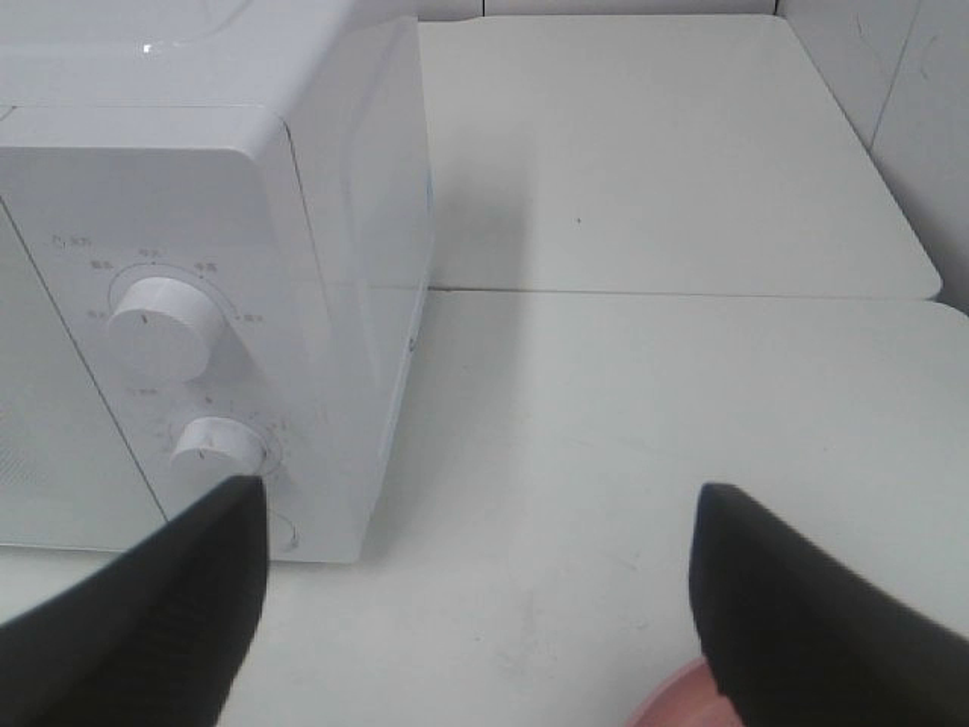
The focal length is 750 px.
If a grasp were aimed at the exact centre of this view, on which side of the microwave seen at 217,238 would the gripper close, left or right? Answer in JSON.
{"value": "right"}

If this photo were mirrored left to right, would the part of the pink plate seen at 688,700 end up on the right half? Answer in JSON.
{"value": "no"}

